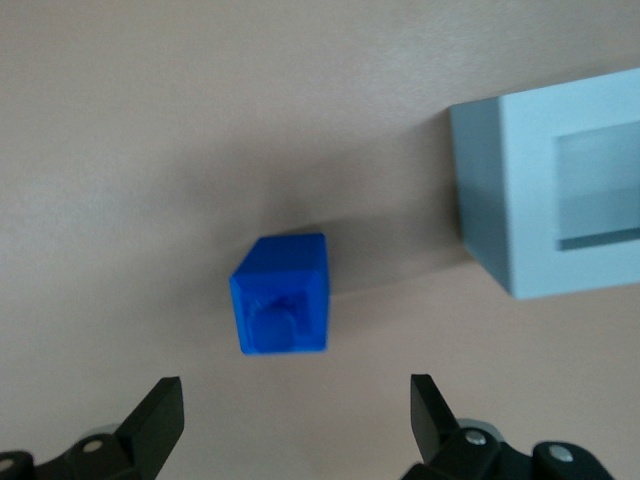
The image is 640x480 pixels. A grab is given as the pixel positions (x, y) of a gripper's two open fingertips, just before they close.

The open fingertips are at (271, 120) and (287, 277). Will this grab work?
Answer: No

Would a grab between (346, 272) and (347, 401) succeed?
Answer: No

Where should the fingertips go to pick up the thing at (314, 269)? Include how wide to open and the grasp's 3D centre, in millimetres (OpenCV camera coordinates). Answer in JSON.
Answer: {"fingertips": [[226, 297], [346, 288]], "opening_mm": 68, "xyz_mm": [-21, 29, 213]}

